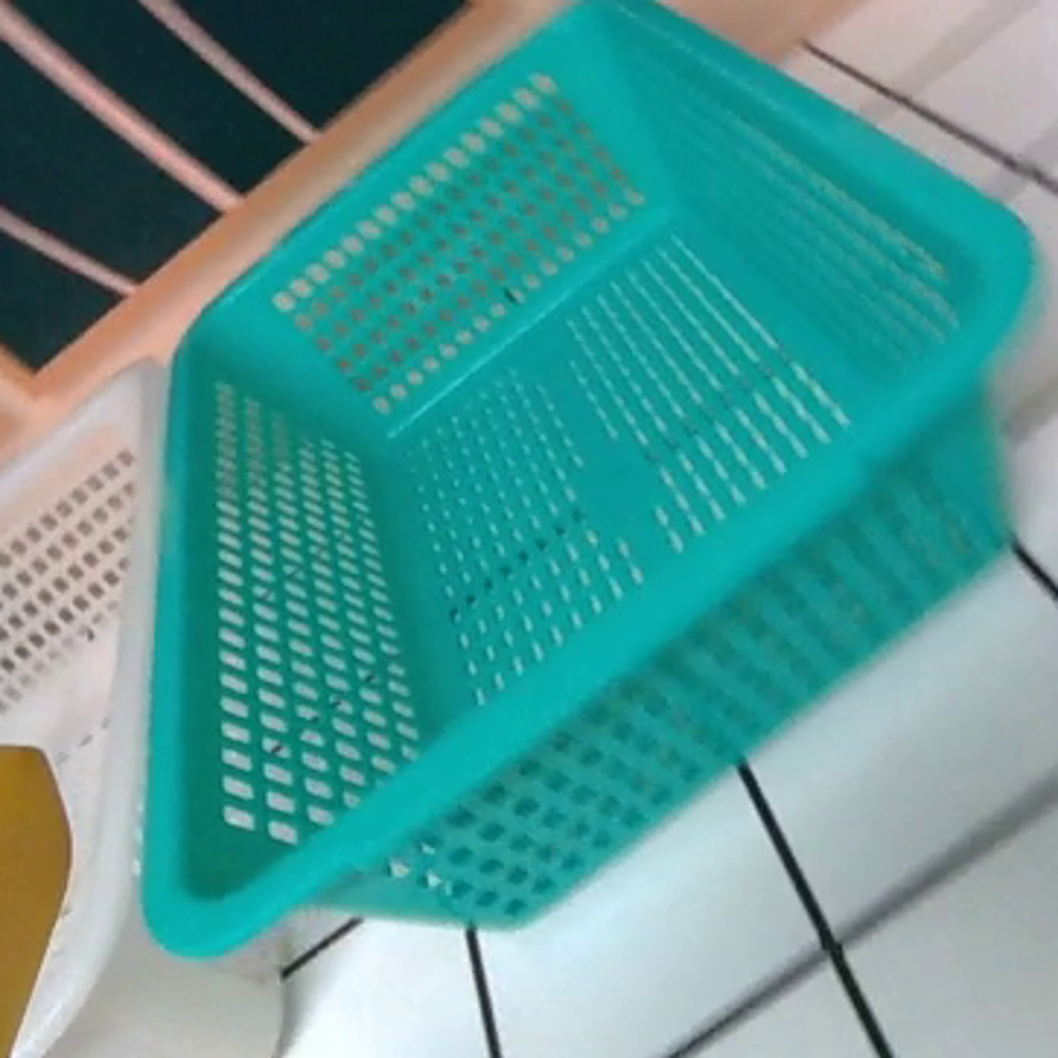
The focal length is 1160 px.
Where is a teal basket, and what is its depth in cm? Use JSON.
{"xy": [587, 438], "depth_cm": 47.3}
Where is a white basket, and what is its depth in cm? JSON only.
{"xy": [4, 631], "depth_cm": 58.3}
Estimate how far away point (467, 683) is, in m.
0.419
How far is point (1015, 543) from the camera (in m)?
0.326
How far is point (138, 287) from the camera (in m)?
0.608
